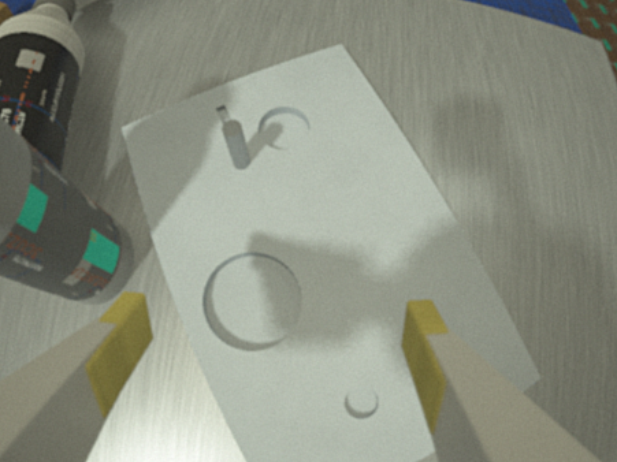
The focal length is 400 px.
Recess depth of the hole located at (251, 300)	0.007 m
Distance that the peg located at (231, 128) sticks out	0.030 m
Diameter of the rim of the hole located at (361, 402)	0.014 m
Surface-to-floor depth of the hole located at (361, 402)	0.004 m
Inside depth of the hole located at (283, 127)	0.006 m
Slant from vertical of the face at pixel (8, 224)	1 degree
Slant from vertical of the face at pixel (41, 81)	33 degrees
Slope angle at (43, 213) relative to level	90 degrees
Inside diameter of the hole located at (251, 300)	0.042 m
